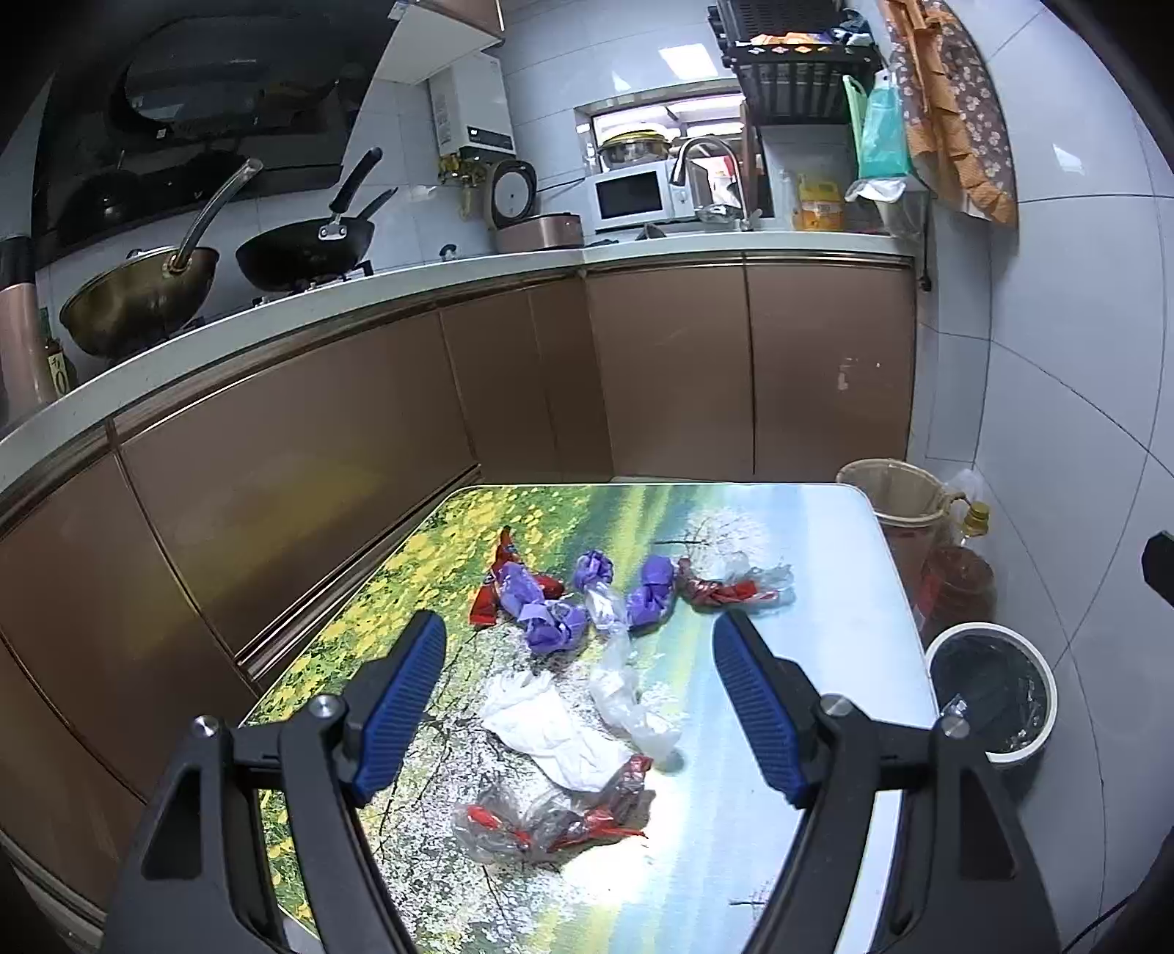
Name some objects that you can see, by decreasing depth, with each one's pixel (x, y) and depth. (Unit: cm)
- white microwave: [629, 197], 143.7 cm
- beige plastic bucket: [910, 505], 84.9 cm
- black frying pan: [295, 256], 64.5 cm
- red plastic bag: [485, 607], 40.6 cm
- purple plastic bag: [593, 566], 39.6 cm
- purple plastic bag: [518, 588], 38.2 cm
- purple plastic bag: [650, 602], 37.2 cm
- clear plastic bag: [747, 586], 35.4 cm
- purple plastic bag: [550, 626], 35.0 cm
- white plastic bag: [613, 682], 29.1 cm
- white plastic bag: [524, 709], 29.1 cm
- clear plastic bag: [491, 829], 20.8 cm

